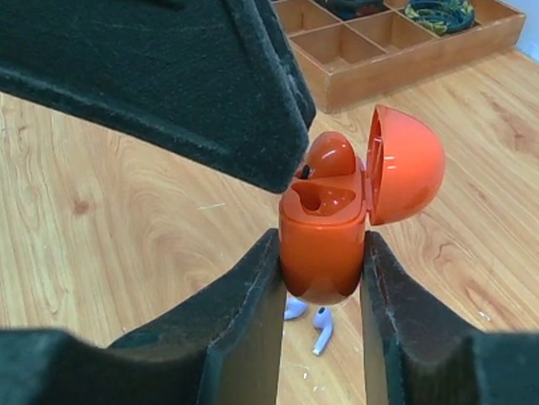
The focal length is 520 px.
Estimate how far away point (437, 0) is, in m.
0.687
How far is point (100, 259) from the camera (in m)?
0.384
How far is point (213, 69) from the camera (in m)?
0.088
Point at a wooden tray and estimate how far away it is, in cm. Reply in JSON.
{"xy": [381, 56], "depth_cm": 57.2}
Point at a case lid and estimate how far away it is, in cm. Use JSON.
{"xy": [405, 165], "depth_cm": 11.3}
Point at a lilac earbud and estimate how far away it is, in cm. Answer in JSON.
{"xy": [321, 319], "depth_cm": 35.7}
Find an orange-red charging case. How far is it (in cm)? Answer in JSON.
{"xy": [333, 193], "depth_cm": 12.1}
